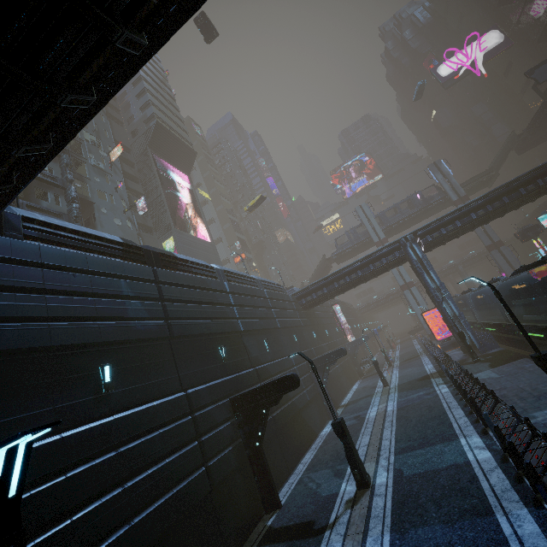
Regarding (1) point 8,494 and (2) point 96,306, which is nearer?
(1) point 8,494

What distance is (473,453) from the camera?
995cm

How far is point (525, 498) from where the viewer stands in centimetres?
708

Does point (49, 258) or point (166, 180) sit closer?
point (49, 258)

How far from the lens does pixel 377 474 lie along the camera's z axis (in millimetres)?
11312

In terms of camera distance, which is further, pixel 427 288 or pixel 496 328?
pixel 427 288

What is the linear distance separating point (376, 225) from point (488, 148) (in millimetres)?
54232

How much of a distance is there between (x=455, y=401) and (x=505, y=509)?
962cm

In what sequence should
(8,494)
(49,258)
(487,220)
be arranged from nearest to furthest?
(8,494) → (49,258) → (487,220)

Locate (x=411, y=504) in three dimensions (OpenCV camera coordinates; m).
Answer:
(4.36, 7.30, 8.64)

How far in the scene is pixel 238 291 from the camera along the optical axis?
19.6 meters

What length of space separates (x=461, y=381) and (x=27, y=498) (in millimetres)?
20088

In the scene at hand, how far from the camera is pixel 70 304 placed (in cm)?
902

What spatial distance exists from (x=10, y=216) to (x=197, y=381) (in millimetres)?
9251

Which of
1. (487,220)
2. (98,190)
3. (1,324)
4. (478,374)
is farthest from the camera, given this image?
(98,190)

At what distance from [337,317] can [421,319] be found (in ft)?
48.7

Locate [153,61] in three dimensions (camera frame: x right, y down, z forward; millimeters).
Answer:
(-23723, -41959, 54031)

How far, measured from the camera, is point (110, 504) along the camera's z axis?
738 cm

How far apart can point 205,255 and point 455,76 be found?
222 feet

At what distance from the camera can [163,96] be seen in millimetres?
49469

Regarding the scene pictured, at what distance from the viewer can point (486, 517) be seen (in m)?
7.00

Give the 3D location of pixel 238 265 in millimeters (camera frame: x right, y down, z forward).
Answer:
(-8685, -2037, 68625)

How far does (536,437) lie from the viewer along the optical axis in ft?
26.3
